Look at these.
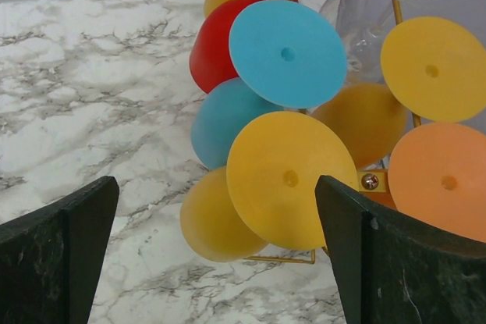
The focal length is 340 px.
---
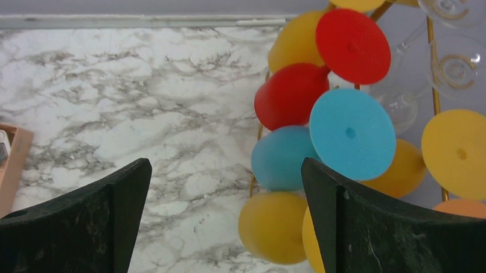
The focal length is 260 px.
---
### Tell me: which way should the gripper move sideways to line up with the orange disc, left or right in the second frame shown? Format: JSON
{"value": "right"}

